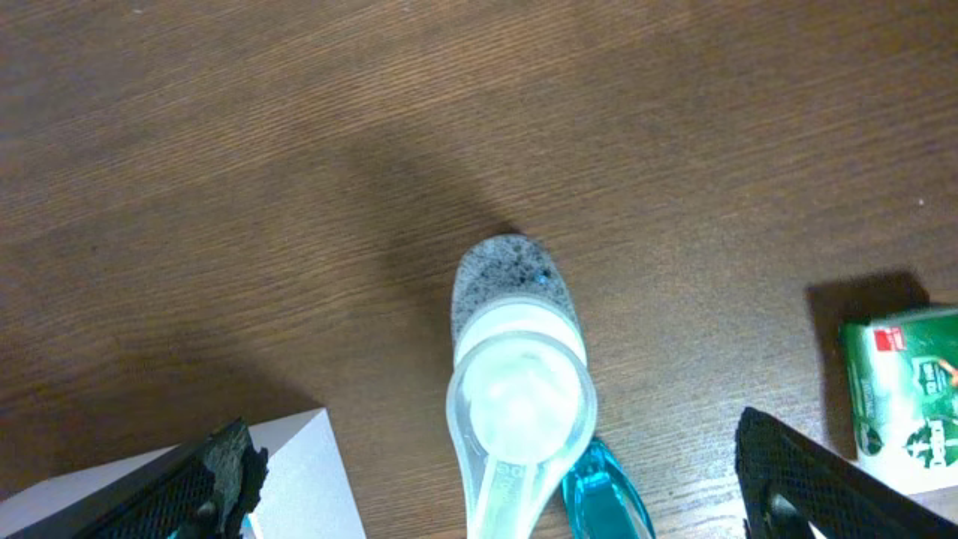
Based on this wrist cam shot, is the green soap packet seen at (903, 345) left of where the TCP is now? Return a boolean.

false

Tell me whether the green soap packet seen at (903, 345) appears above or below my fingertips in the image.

above

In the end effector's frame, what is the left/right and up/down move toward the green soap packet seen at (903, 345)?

208 mm to the right, then 60 mm down

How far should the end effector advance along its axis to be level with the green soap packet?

127 mm

